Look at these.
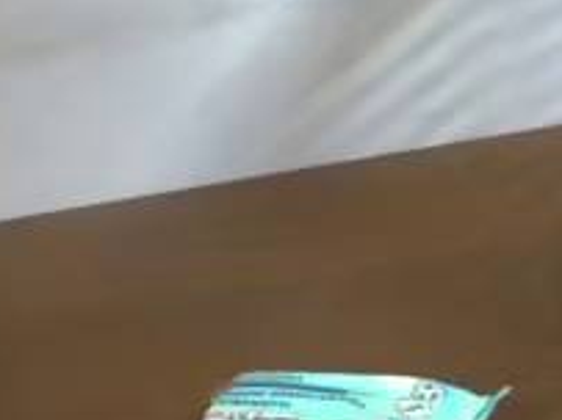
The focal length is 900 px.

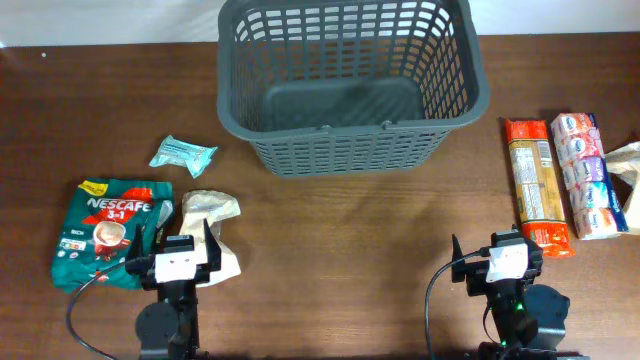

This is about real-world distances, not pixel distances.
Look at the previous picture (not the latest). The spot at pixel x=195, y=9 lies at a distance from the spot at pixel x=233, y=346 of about 10.0 in.
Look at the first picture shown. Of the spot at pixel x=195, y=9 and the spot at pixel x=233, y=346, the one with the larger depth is the spot at pixel x=195, y=9.
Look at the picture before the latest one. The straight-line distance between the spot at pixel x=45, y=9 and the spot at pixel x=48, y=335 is 9.2 in.
